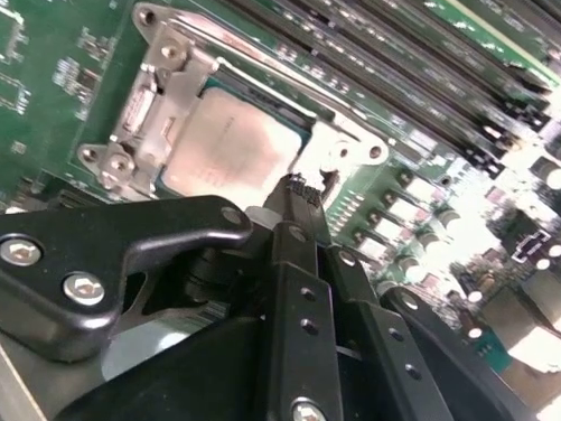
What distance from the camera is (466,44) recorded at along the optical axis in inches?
6.07

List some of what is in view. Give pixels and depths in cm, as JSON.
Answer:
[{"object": "motherboard", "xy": [5, 74], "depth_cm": 15.5}, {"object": "cpu cover", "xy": [156, 87], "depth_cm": 15.3}]

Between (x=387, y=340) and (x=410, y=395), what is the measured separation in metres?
0.015

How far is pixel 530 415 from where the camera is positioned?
9.3 centimetres

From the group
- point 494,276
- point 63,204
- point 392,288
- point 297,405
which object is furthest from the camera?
point 494,276

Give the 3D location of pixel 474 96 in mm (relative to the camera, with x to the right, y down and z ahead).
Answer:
(69, -41, 163)

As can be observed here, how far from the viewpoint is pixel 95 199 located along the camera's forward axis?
170 mm

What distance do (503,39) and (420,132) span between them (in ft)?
0.150

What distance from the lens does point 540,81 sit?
13.9 centimetres

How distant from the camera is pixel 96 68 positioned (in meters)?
0.155

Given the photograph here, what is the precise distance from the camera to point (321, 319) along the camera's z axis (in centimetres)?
8.9

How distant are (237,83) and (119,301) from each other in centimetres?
10.2

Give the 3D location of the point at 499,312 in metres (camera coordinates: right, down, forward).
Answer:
(0.097, 0.046, 0.199)

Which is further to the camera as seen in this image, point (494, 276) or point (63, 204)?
point (494, 276)

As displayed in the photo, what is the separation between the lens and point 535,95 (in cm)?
15.5

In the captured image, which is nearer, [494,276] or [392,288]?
[392,288]

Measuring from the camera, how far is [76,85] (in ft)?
0.516

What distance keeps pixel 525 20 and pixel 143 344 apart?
193mm
